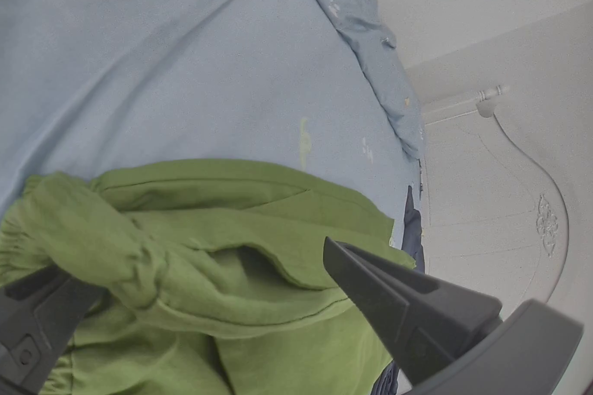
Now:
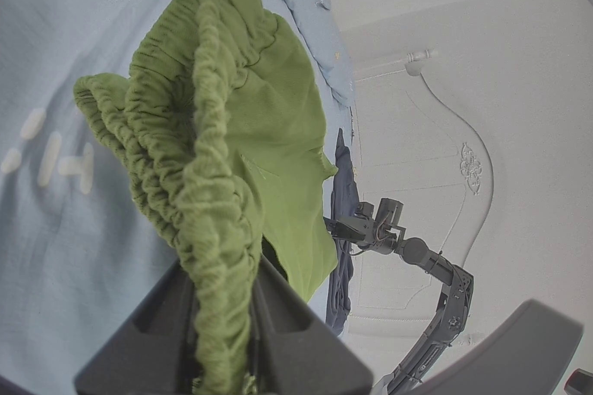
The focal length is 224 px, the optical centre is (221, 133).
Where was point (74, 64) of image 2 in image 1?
[22, 167]
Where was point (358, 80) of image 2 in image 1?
[426, 125]
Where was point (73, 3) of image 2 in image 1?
[32, 69]
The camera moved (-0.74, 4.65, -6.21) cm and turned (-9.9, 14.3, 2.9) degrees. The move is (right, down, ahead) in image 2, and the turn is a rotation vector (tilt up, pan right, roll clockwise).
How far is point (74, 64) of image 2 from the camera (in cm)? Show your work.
Match in image 1: (22, 167)
Lens distortion: too large to triangulate
Depth by eye ≈ 11.1 cm
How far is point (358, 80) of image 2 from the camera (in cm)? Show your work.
Match in image 1: (426, 125)
Lens distortion: too large to triangulate
Depth by eye ≈ 120.3 cm
